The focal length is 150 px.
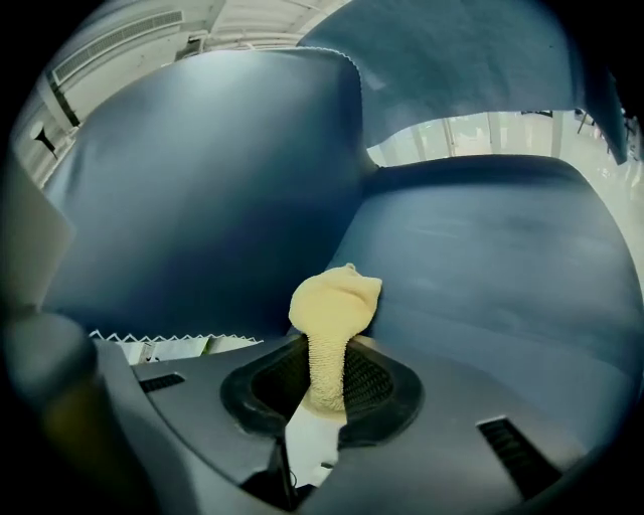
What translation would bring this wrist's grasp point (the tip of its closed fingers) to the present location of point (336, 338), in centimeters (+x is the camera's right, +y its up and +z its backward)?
(1.5, 0.2, 1.6)

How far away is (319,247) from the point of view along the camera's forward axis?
0.20 metres

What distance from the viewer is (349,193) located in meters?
0.23

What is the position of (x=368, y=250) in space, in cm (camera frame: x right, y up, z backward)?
(5.4, 0.9, -18.1)

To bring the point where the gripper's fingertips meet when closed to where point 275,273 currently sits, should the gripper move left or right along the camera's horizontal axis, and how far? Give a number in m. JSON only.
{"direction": "left", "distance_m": 0.046}

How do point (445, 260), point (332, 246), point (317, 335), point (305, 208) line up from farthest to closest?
point (332, 246), point (305, 208), point (445, 260), point (317, 335)

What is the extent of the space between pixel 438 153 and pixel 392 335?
4.174 ft

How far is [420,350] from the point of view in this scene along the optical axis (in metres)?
0.10

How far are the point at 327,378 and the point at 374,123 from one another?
494 mm

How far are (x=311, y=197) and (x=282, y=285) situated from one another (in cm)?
11.4

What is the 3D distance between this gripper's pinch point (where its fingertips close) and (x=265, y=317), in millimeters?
75

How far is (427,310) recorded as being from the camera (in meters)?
0.11

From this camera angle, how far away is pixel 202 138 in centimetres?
9.5

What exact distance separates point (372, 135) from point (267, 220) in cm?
38.2

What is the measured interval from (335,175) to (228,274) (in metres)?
0.19

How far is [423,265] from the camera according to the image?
132 mm

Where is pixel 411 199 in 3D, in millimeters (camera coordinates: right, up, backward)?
(122, 83, -190)

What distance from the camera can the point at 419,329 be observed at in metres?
0.10

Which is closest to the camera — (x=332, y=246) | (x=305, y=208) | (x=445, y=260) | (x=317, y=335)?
(x=317, y=335)

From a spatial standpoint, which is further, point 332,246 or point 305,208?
point 332,246

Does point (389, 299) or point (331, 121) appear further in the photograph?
point (331, 121)

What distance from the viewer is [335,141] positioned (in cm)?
20.6

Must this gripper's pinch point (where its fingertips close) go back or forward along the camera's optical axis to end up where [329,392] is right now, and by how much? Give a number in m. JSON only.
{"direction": "back", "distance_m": 0.024}

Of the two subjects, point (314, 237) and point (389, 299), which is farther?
point (314, 237)

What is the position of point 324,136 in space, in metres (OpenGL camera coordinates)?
(0.000, 0.182, -0.191)

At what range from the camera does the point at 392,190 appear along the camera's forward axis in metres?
0.22

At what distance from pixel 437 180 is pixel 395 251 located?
14.4cm
